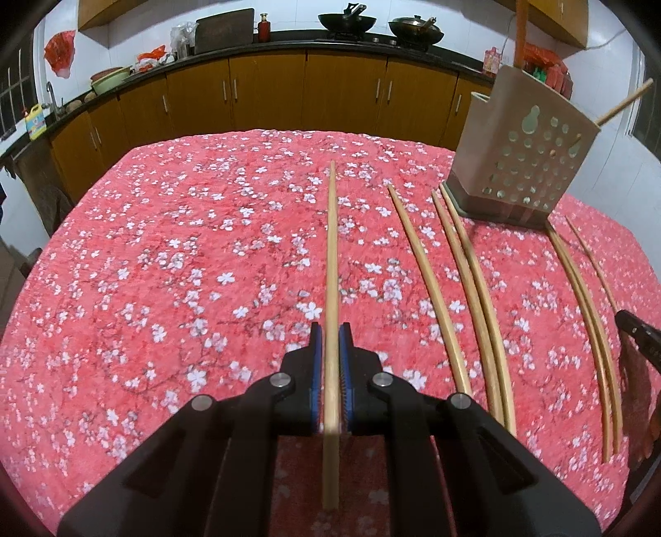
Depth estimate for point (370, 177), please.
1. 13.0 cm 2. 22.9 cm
2.
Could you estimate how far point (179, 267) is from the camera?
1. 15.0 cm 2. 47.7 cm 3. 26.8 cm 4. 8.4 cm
1.
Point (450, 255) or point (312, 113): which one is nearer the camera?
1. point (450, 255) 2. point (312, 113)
1.
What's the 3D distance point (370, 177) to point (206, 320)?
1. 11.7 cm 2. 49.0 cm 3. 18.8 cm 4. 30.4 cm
3.
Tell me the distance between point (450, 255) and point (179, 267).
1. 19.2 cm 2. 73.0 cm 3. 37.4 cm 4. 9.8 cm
1.
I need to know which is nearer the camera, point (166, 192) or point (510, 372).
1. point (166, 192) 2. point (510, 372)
2.
